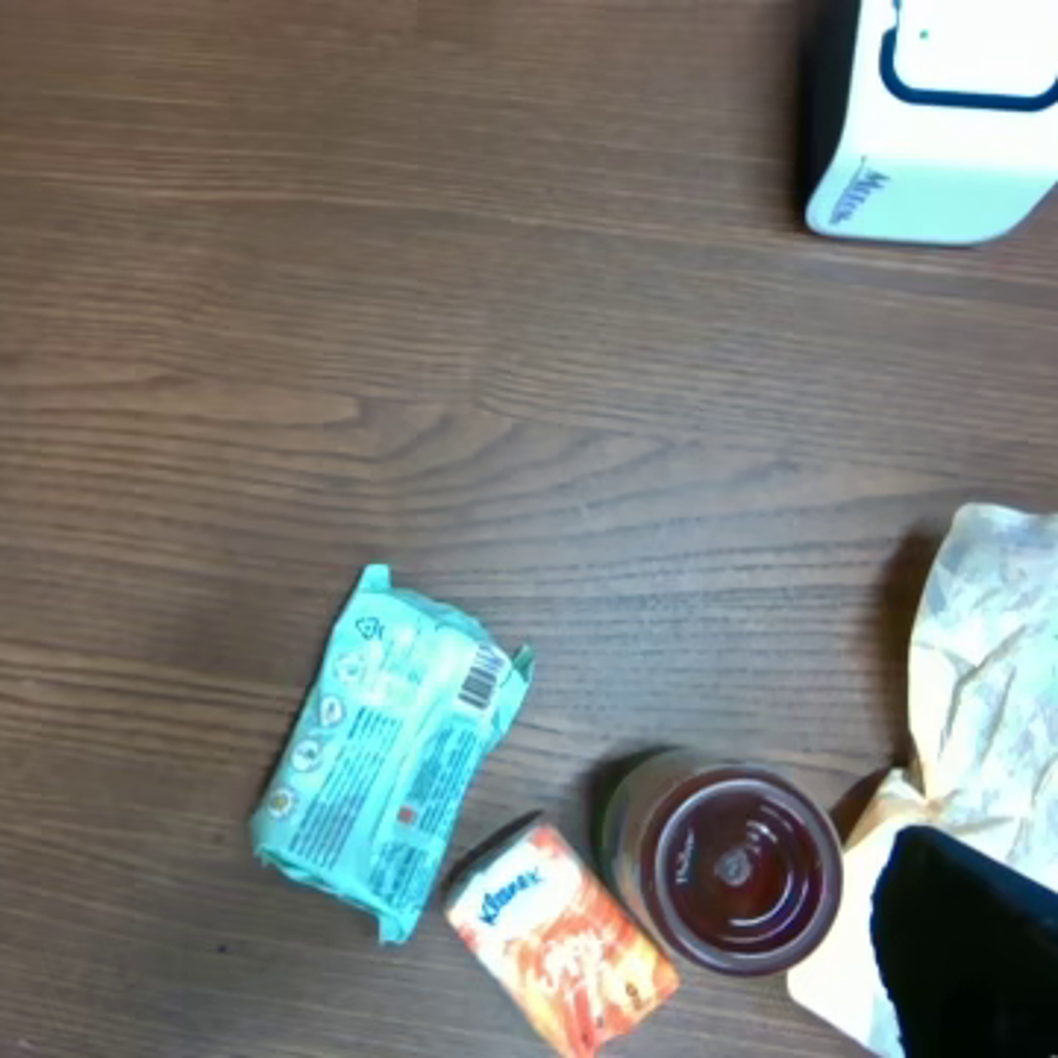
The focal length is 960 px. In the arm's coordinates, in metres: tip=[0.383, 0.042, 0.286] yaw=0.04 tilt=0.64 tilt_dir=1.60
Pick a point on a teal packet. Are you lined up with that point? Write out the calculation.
Teal packet: at (412, 700)
Where the gripper would land if lowered vertically: (411, 751)
Gap right in the picture ≈ 0.001 m
Gap up in the picture ≈ 0.019 m
Picture right, in the arm's axes = (cos(yaw), sin(yaw)) = (cos(0.04), sin(0.04)) = (0.999, 0.040)
Picture up, in the arm's axes = (-sin(yaw), cos(yaw)) = (-0.040, 0.999)
Move = gap right × picture right + gap up × picture up = 0.001 × (0.999, 0.040) + 0.019 × (-0.040, 0.999) = (0.000, 0.019) m
Target = tip + move = (0.383, 0.042) + (0.000, 0.019) = (0.383, 0.061) m
Length of the move = √(0.000² + 0.019²) = 0.019 m
Lined up (within 0.02 m)? 0.019 < 0.02, so yes
